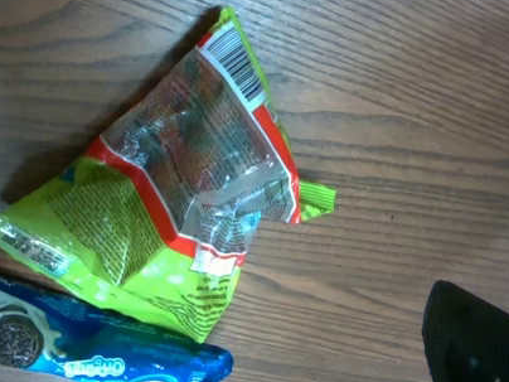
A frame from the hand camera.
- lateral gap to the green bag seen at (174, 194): 13 millimeters left
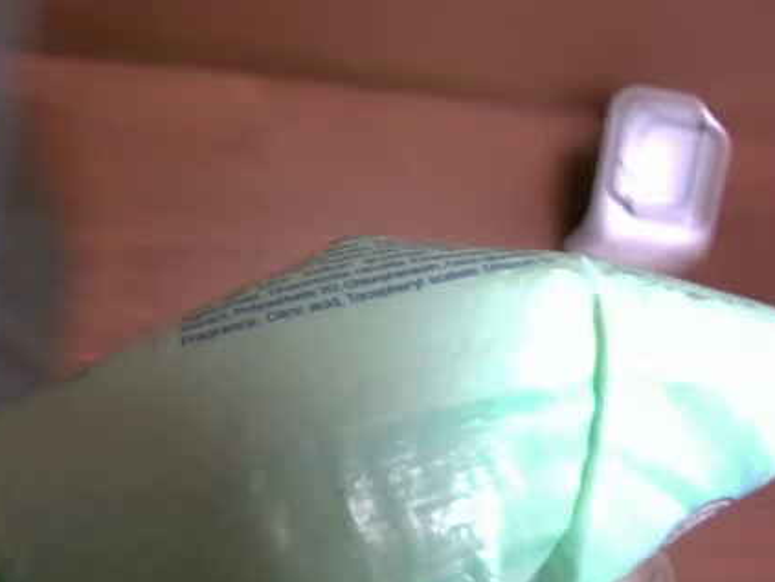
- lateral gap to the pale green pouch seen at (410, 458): 15 millimeters right
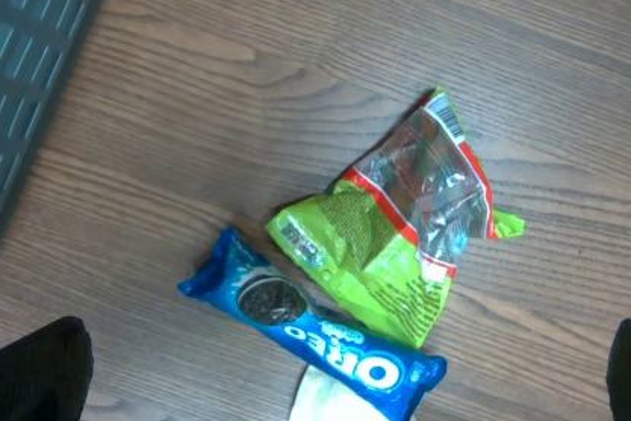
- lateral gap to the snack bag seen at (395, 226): 37 millimeters right
